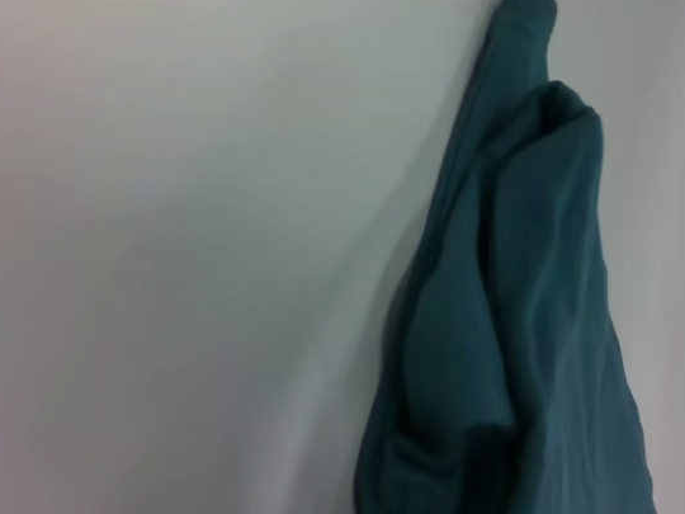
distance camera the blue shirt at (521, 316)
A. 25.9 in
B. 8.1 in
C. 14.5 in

B

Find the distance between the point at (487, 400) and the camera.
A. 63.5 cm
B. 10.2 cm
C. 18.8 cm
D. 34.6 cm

C

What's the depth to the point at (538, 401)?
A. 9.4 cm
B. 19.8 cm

B

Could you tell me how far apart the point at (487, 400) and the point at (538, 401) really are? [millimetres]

18 mm

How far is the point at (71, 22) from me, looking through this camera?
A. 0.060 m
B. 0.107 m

B

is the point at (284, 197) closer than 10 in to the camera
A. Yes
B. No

A

